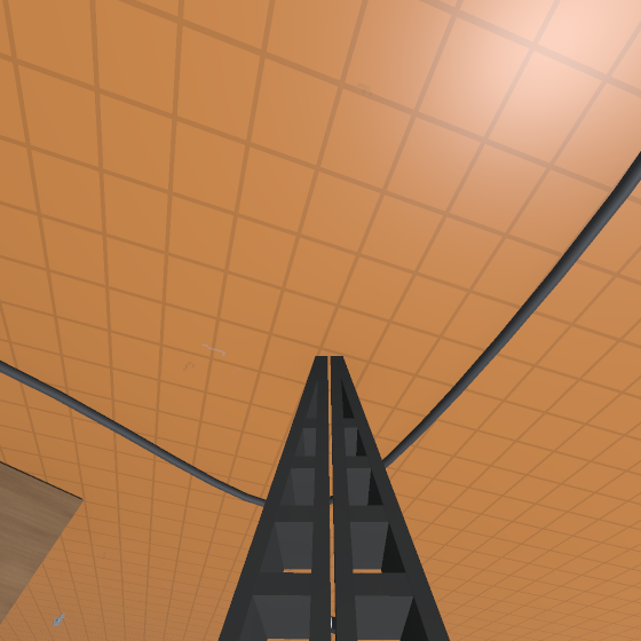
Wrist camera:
(1) Is the spot at [85, 493] leftward or rightward of the gripper?
Solution: left
(2) Is the spot at [1, 420] leftward or rightward of the gripper?
Solution: left
(3) Is the spot at [105, 634] leftward or rightward of the gripper?
Solution: left
(4) Forward distance along the approach axis, fingertips to the spot at [105, 634] in m?
Solution: 0.014
(5) Is the gripper going to be short of the spot at [85, 493] even after moving 0.02 meters in the direction it points? Answer yes or no.
Solution: No
